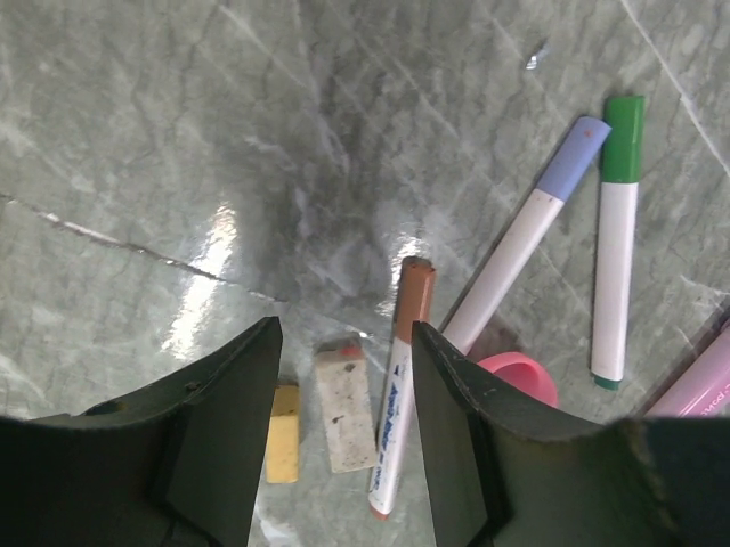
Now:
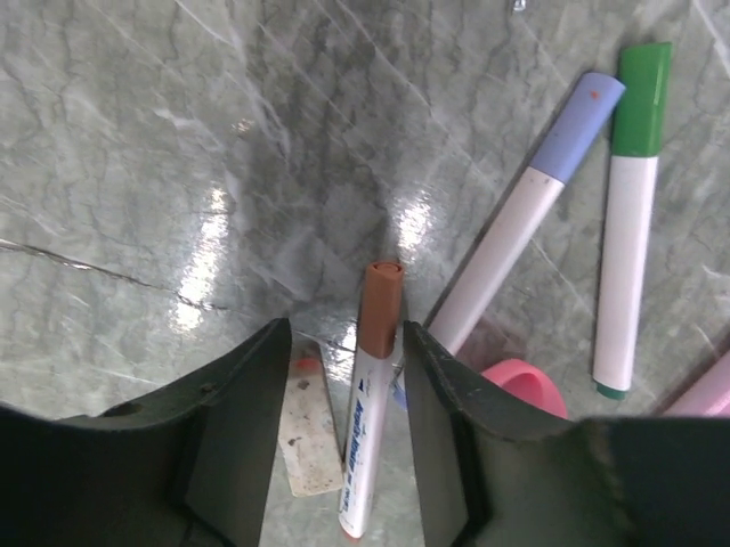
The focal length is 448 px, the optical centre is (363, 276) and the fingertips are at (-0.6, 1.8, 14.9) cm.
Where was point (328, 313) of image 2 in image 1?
[370, 307]
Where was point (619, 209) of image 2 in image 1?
[609, 225]
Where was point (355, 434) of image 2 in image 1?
[388, 416]
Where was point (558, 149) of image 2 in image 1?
[559, 175]
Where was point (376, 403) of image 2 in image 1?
[409, 387]
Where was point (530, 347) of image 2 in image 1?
[538, 342]
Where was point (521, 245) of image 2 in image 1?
[528, 253]
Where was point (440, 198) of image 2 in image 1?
[466, 213]
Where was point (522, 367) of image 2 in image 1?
[519, 358]
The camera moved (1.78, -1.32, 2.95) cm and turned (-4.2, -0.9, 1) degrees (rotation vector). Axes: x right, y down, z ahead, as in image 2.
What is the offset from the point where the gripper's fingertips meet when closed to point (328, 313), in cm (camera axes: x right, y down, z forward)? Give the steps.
In image 1: (370, 307)
Lens distortion: small
Without the rotation = (370, 307) rotated by (4.2, 0.9, -1) degrees = (377, 274)
Parallax in x = 377 − 328 = 49 px
Pixels from centre = 377 − 363 = 14 px
Depth = (focal length × move right − pixels from centre × move ahead) ÷ parallax = (448 × 1.78 − 14 × 2.95) ÷ 49 = (797.44 − 41.3) ÷ 49 = 756.14 ÷ 49 = 15.4 cm
Right of the camera = (x − centre x) × depth ÷ focal length = (328 − 363) × 15.4 ÷ 448 = -1.2 cm
Down from the camera = (y − centre y) × depth ÷ focal length = (313 − 276) × 15.4 ÷ 448 = 1.3 cm
From the fingertips = (right, down, depth) − fingertips = (-1.2, 1.3, 15.4) − (-0.6, 1.8, 14.9) = (-0.6, -0.5, 0.5) cm
Is that point where the fingertips would close? maybe
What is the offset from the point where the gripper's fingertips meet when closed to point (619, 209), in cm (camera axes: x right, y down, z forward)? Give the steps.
In image 1: (609, 225)
Lens distortion: small
Without the rotation = (609, 225) rotated by (4.2, 0.9, -1) degrees = (620, 186)
Parallax in y = 186 − 209 = -23 px
Pixels from centre = 186 − 276 = -90 px
Depth = (focal length × move down − pixels from centre × move ahead) ÷ parallax = (448 × (-1.32) − (-90) × 2.95) ÷ (-23) = (-591.36 − (-265.5)) ÷ (-23) = -325.86 ÷ (-23) = 14.2 cm
Right of the camera = (x − centre x) × depth ÷ focal length = (619 − 363) × 14.2 ÷ 448 = 8.1 cm
Down from the camera = (y − centre y) × depth ÷ focal length = (209 − 276) × 14.2 ÷ 448 = -2.1 cm
From the fingertips = (right, down, depth) − fingertips = (8.1, -2.1, 14.2) − (-0.6, 1.8, 14.9) = (8.7, -3.9, -0.7) cm
Is that point where the fingertips would close? no
